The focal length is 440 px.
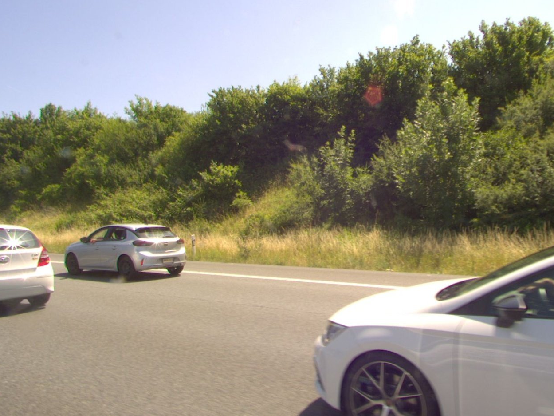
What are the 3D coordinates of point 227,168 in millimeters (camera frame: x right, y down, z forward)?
(-2878, -2263, 26922)

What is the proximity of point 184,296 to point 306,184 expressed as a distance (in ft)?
47.2

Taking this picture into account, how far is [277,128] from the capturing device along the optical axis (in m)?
30.7

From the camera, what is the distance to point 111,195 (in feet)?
119

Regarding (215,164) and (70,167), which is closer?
(215,164)

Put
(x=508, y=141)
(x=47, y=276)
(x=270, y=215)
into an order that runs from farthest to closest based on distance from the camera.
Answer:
(x=270, y=215)
(x=508, y=141)
(x=47, y=276)

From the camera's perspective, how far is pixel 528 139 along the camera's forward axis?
54.8 feet

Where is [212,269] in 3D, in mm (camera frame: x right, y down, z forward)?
(-1999, 1879, 14178)

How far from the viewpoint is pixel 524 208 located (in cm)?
1521

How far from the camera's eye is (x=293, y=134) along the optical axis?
3117cm

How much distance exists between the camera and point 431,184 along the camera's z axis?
15665 mm

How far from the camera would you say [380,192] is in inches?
769

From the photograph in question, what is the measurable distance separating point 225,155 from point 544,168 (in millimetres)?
21454

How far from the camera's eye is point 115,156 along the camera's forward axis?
3849 cm

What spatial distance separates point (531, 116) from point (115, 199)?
27.4 metres

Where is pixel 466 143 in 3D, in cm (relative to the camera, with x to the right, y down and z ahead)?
(726, -238, 1597)

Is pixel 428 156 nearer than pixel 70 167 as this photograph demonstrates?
Yes

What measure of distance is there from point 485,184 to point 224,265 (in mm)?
10784

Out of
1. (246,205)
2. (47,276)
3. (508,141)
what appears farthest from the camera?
(246,205)

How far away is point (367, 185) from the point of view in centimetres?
2029

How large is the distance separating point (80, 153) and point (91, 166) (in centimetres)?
323

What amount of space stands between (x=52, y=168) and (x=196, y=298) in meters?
40.4

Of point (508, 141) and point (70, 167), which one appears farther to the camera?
point (70, 167)
